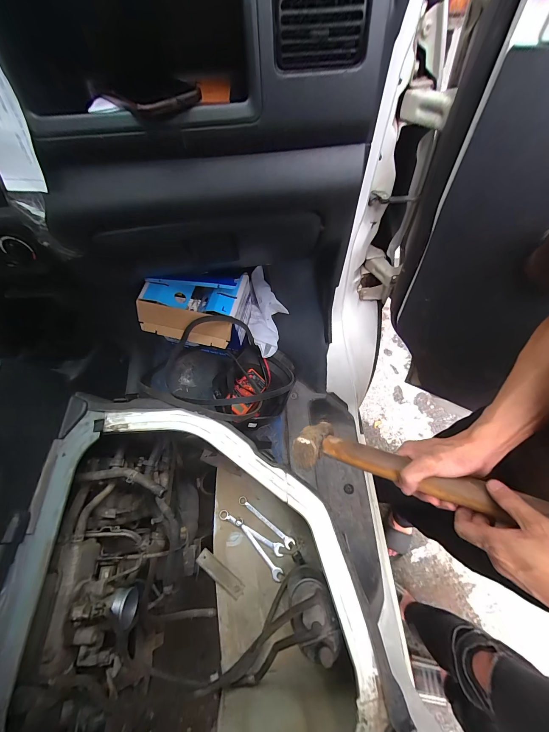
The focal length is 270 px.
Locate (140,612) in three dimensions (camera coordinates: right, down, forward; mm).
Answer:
(-297, 545, 606)

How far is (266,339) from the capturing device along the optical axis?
747 mm

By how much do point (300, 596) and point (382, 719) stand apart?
0.166 meters

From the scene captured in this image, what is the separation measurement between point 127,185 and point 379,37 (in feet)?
1.133

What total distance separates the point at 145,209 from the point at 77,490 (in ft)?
1.833

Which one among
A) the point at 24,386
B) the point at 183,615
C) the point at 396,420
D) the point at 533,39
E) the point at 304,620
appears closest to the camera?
the point at 533,39

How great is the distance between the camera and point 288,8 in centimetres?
27.5

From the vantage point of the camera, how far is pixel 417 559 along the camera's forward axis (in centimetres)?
108.9

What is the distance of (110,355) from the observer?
73.6cm

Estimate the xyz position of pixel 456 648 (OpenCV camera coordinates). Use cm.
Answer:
(42.0, 65.2, 63.2)

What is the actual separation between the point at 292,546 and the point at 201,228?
2.322 feet

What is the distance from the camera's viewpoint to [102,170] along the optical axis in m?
0.372

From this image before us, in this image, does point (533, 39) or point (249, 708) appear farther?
point (249, 708)

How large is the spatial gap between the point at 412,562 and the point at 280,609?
0.767 meters

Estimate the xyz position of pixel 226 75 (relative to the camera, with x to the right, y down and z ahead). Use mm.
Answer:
(-71, -431, 407)

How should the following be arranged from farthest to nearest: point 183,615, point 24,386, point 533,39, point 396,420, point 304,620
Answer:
point 396,420 > point 183,615 > point 24,386 > point 304,620 > point 533,39

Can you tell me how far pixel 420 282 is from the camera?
1.824 feet

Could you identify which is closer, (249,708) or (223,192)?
(223,192)

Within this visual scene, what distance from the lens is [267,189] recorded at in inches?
16.19

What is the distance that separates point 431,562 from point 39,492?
1319mm

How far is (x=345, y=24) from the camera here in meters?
0.287

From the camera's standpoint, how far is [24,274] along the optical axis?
0.491 metres

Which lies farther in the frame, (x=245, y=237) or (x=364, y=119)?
(x=245, y=237)
